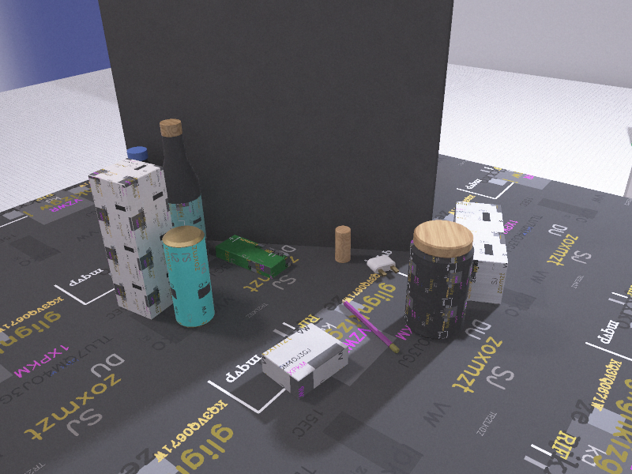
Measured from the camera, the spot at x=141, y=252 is 72.9 centimetres away.
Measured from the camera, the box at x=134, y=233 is 71.0 centimetres away.
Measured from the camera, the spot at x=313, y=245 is 94.5 centimetres away.
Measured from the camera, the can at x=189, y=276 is 71.5 centimetres away.
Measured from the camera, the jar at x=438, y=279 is 68.0 centimetres away.
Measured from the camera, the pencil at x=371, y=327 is 74.5 centimetres away.
